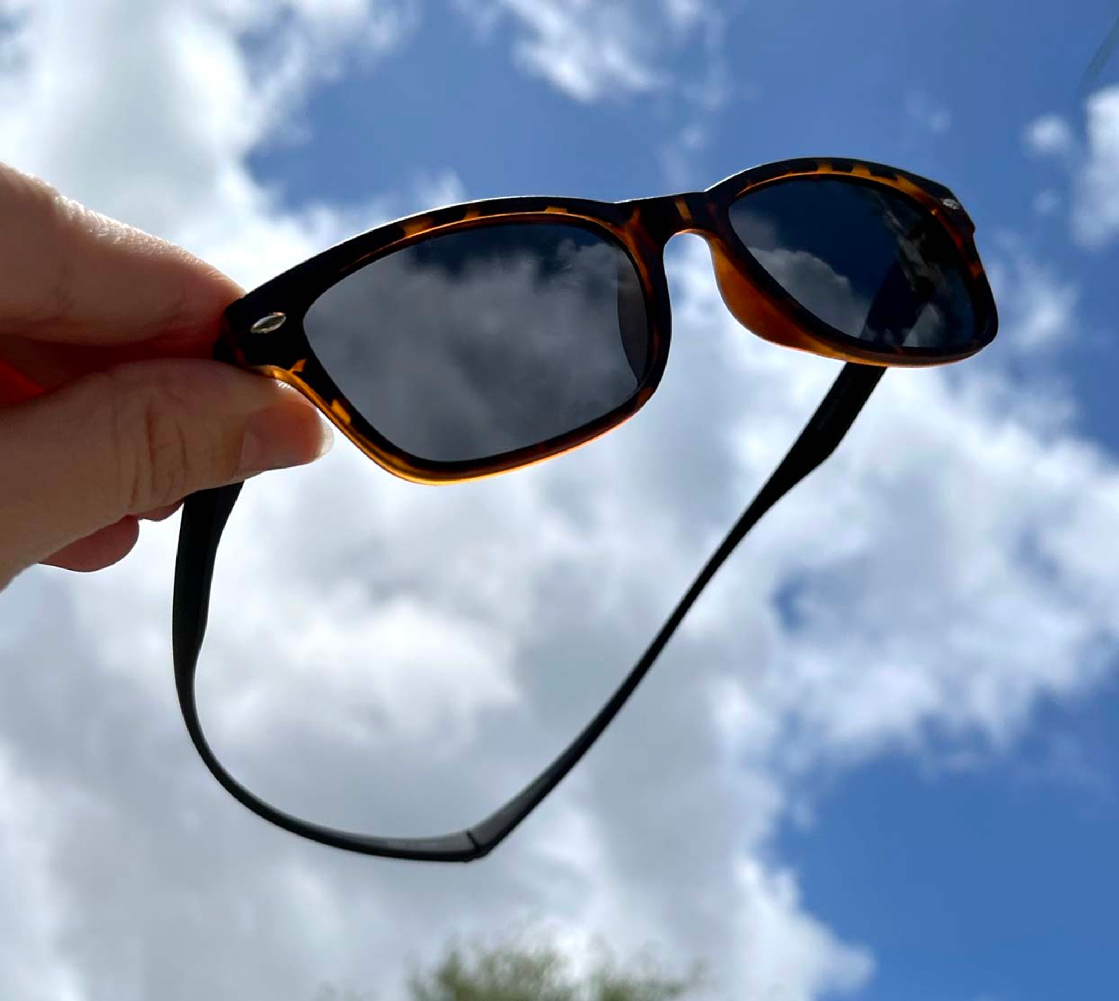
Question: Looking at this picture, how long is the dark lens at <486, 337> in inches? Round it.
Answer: 2

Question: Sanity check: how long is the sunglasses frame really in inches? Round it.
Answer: 5

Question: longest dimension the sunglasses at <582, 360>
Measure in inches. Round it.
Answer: 6

